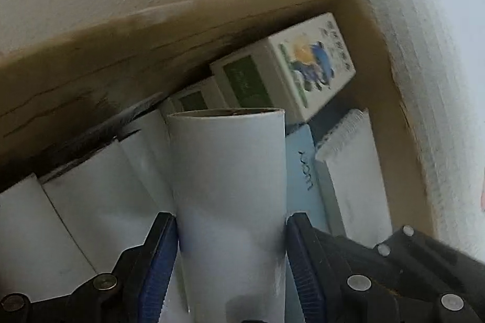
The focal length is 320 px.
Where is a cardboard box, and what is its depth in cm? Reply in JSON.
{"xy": [294, 70], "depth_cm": 16.8}
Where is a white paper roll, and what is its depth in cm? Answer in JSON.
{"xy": [230, 155], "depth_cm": 10.2}
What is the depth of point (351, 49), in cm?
22.4
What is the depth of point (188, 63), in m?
0.159
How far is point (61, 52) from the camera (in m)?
0.071
